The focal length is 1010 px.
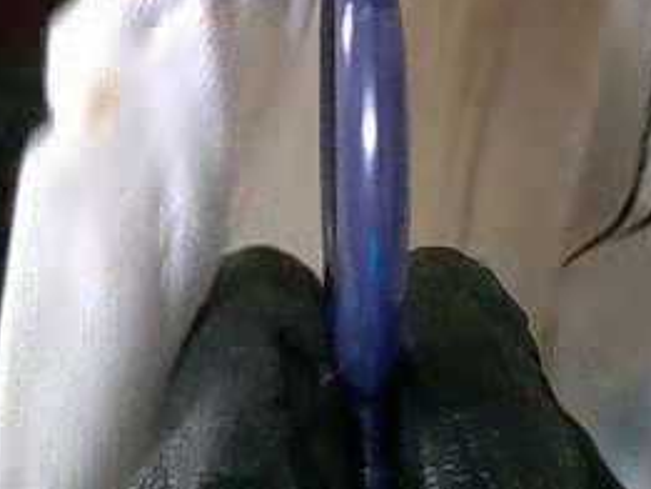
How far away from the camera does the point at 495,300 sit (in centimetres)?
8.3

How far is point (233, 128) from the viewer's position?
10.2 centimetres

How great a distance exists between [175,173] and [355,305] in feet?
0.085

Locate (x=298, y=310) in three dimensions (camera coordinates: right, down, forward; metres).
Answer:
(-0.002, 0.005, 0.079)

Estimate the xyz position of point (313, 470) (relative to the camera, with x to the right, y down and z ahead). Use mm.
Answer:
(-1, 14, 65)

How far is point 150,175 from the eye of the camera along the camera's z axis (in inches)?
3.68

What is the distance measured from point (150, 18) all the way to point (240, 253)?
3.1 centimetres

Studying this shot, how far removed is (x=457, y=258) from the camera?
0.087 meters

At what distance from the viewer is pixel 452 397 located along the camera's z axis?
71 mm

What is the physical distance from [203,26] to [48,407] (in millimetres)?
40

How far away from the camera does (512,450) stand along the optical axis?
67 millimetres

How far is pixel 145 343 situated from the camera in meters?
0.087

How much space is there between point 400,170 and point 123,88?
0.118 ft

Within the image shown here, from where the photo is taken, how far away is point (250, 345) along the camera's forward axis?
0.074 metres

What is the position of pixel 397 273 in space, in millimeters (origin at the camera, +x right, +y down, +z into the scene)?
(5, 2, 77)

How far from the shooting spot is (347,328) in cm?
7.6
